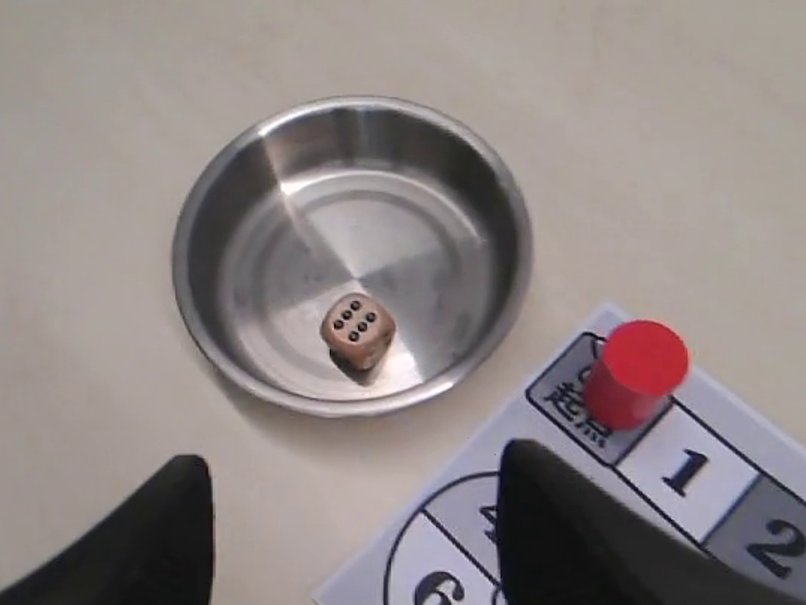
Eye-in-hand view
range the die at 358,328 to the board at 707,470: 0.174 m
